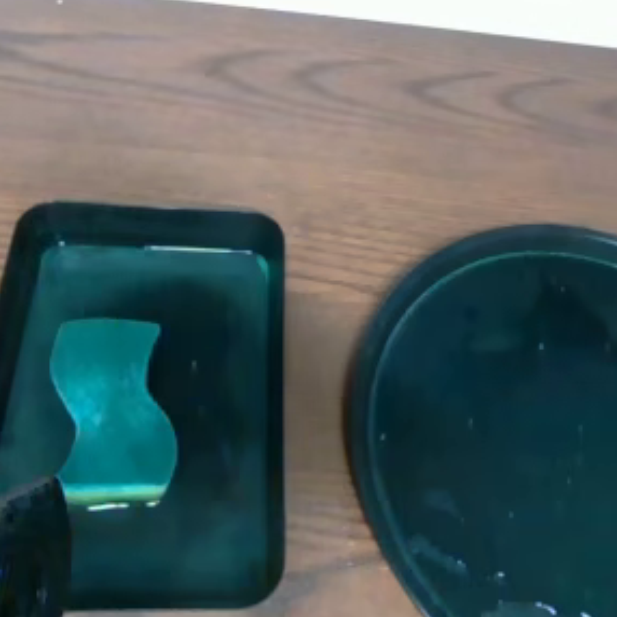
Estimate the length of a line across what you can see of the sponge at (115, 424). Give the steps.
True span ≈ 12.0 cm
Opposite edges: (104, 319), (124, 506)
Apparent span = √((124 - 104)² + (506 - 319)²) = 188 px
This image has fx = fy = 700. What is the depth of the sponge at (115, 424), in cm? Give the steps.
Distance from the camera = focal length · true span / apparent span = 700 · 12.0 / 188 = 44.7 cm
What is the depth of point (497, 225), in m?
0.606
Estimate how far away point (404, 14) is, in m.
0.732
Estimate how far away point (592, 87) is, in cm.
73.3
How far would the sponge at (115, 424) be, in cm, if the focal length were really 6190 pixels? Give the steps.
Distance from the camera = focal length · true span / apparent span = 6190 · 12.0 / 188 = 395.1 cm
